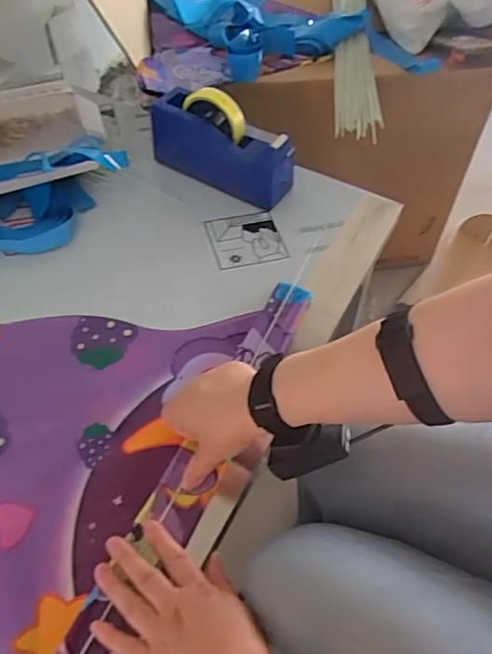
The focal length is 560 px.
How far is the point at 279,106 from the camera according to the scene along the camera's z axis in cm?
85.5

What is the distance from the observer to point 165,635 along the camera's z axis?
1.498ft

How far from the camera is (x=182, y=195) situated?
0.764 m

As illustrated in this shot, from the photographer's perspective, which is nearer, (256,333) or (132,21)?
(256,333)

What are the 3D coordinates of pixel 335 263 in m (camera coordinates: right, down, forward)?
(0.115, -0.085, 0.712)

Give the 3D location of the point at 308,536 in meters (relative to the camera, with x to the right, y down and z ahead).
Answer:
(0.052, 0.170, 0.477)

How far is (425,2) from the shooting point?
0.874m

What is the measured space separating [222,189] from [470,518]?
504mm

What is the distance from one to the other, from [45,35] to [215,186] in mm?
577

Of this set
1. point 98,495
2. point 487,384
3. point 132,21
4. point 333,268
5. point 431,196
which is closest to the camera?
point 487,384

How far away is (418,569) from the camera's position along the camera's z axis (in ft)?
1.472

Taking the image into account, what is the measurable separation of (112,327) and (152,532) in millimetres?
233

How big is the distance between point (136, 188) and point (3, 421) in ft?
1.165

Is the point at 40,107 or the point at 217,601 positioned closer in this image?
the point at 217,601

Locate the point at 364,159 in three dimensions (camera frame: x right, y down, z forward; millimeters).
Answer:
(213, -305, 973)

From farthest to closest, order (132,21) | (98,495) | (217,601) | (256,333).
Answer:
(132,21) → (256,333) → (98,495) → (217,601)

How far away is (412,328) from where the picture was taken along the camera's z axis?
0.380 m

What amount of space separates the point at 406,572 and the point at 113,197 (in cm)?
57.0

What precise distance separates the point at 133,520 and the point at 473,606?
287 millimetres

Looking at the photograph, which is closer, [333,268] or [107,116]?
[333,268]

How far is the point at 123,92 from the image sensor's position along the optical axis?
4.184 ft

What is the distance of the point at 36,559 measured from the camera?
19.93 inches

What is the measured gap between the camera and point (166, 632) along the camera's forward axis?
45.7 cm
